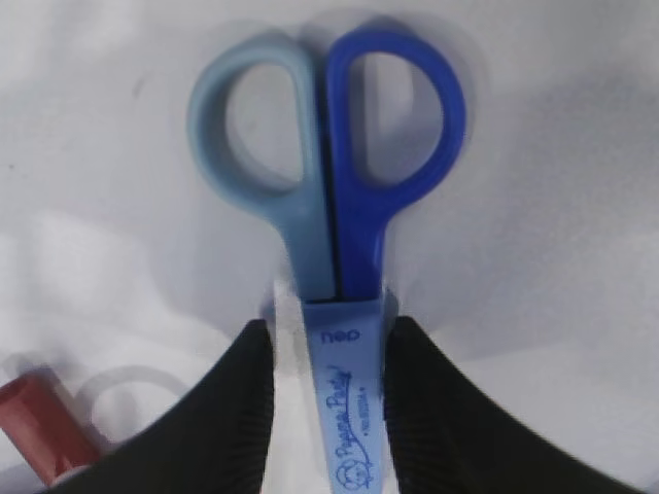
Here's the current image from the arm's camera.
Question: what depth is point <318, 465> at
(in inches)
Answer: 5.5

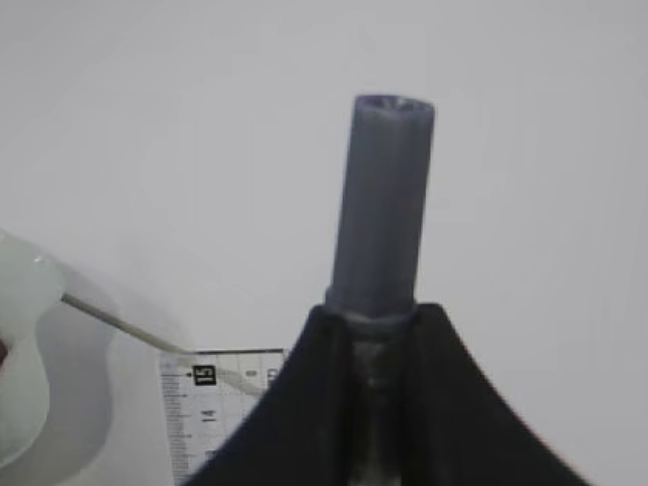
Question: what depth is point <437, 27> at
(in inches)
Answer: 25.2

